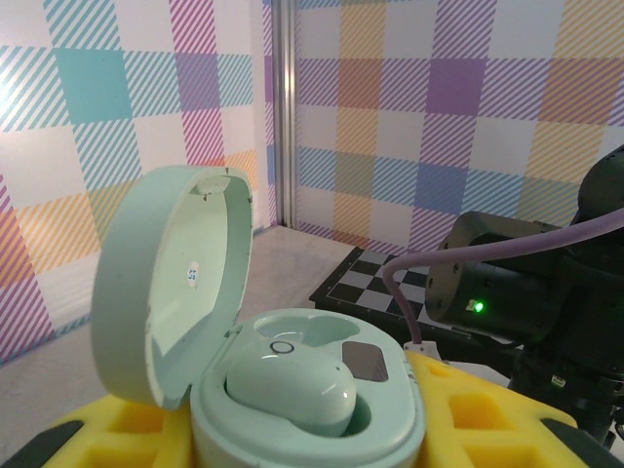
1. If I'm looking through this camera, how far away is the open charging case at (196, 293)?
Approximately 8.7 cm.
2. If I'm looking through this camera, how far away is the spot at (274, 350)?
Approximately 6.5 cm.
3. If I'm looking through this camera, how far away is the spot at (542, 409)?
Approximately 6.4 cm.
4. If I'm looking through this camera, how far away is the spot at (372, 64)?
Approximately 69.6 cm.
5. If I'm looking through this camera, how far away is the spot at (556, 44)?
Approximately 54.3 cm.
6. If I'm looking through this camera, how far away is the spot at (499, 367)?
Approximately 41.5 cm.
